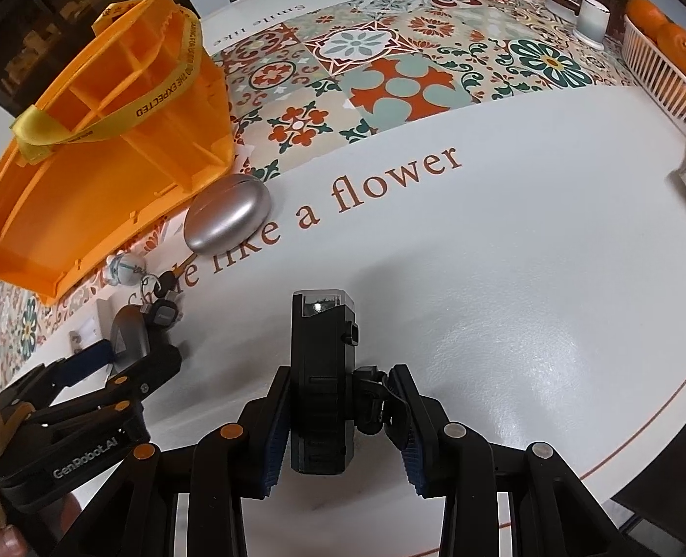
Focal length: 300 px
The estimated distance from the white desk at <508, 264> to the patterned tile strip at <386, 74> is 8 inches.
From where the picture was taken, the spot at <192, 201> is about 8 inches away.
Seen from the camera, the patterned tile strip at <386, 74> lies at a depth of 9 inches.
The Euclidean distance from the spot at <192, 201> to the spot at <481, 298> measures 9 inches.
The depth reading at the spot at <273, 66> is 10 inches.
